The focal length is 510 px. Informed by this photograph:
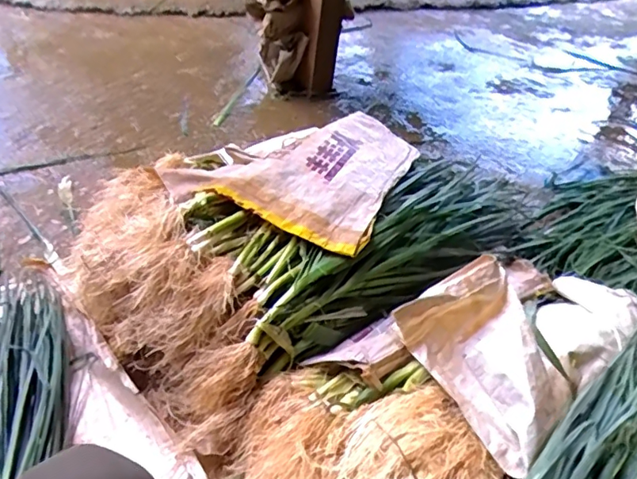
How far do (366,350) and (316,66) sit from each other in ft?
4.174

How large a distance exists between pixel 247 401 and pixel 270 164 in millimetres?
420

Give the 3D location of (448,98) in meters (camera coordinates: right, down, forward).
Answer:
(0.496, -0.539, 1.967)

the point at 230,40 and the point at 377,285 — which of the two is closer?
the point at 377,285

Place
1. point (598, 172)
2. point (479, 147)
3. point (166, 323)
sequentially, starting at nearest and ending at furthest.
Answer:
point (166, 323)
point (598, 172)
point (479, 147)

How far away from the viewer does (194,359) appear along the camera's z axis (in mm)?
745

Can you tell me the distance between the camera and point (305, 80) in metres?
1.765

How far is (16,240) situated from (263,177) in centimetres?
55.3

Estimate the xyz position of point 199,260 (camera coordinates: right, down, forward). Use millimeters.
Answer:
(-173, 30, 744)

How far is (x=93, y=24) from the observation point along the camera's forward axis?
6.204 feet

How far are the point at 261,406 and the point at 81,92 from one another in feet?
3.750

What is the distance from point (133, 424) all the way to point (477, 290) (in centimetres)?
55.7

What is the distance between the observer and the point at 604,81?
7.674 ft

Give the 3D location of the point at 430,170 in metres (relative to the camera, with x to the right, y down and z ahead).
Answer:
(0.242, -0.148, 1.107)

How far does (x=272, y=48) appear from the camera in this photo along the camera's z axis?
174.1cm

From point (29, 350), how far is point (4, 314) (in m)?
0.126

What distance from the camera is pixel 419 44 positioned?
2.337 meters

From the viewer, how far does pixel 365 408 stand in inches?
26.84

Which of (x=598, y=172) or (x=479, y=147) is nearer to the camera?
(x=598, y=172)

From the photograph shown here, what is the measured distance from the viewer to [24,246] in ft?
3.401

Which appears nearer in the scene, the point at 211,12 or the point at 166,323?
the point at 166,323

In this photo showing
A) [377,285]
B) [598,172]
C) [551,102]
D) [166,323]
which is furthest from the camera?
[551,102]

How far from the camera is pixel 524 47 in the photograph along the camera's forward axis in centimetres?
254.5
